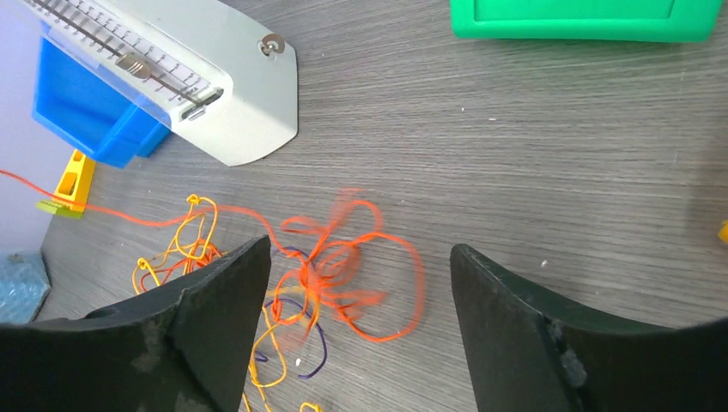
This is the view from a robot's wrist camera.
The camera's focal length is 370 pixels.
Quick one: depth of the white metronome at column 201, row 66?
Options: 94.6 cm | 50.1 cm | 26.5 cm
26.5 cm
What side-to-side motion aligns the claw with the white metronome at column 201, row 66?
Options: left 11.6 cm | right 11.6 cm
left 11.6 cm
